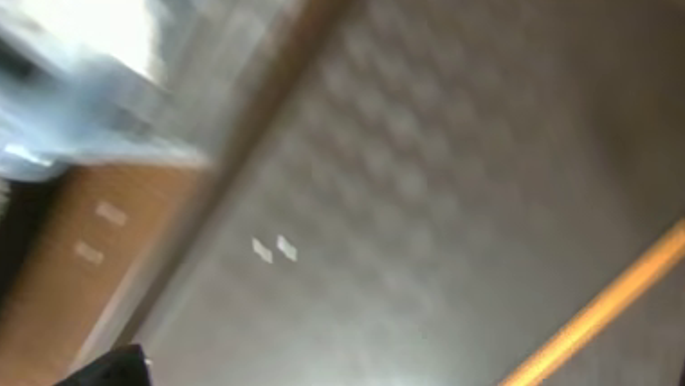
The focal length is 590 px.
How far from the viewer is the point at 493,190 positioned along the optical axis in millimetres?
225

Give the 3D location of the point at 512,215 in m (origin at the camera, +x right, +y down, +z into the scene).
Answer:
(0.067, 0.009, 0.221)

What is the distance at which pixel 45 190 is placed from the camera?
1.044ft

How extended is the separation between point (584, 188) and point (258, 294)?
14.6 cm

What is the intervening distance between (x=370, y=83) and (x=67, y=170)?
165mm

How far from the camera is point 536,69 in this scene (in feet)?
0.724

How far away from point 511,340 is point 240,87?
16.1 centimetres

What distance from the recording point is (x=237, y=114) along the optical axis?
0.898ft

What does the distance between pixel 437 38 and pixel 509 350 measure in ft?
0.420

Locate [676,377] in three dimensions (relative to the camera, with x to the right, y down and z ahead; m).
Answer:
(0.119, 0.066, 0.195)

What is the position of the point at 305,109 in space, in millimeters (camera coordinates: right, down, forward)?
(-15, -37, 260)

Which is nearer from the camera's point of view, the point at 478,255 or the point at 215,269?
the point at 478,255

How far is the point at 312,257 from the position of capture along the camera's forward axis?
0.837 feet

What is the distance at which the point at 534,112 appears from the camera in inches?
8.66

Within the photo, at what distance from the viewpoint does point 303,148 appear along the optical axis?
26.0 cm

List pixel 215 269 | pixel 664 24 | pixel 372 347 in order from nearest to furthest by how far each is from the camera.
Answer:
pixel 664 24 < pixel 372 347 < pixel 215 269

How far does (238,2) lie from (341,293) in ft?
0.458

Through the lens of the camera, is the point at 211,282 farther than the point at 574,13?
Yes

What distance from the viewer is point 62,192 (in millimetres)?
314

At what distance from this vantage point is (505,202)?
0.223 meters

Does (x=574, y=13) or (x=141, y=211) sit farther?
(x=141, y=211)

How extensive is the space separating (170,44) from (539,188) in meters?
0.183

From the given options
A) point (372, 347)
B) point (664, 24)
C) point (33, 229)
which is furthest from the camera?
point (33, 229)
